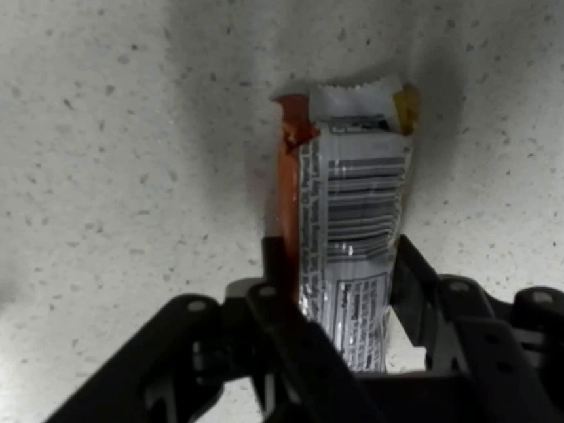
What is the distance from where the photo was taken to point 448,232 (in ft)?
0.651

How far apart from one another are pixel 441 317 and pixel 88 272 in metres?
0.112

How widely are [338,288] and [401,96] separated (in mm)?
62

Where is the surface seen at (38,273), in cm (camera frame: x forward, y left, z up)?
(15.3, 8.1, -2.1)

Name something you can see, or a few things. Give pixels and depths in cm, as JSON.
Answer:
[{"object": "orange-and-white snack bar", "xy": [359, 201], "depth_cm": 14.4}]

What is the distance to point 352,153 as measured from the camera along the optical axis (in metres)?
0.140

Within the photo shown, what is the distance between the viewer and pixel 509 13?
17.5cm

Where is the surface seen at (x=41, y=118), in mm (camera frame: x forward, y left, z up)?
(139, 72, 28)

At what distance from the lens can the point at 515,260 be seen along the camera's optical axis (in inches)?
8.43

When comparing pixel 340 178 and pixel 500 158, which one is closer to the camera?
pixel 340 178

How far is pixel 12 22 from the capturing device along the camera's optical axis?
12.9cm

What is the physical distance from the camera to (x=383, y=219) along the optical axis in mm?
148

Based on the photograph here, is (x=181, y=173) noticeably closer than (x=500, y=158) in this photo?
Yes

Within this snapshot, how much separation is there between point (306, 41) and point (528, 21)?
0.084 meters

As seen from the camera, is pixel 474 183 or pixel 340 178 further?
pixel 474 183

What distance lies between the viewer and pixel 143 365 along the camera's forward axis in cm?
9.5

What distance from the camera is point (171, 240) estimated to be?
164mm

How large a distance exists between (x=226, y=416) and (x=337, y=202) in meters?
0.109
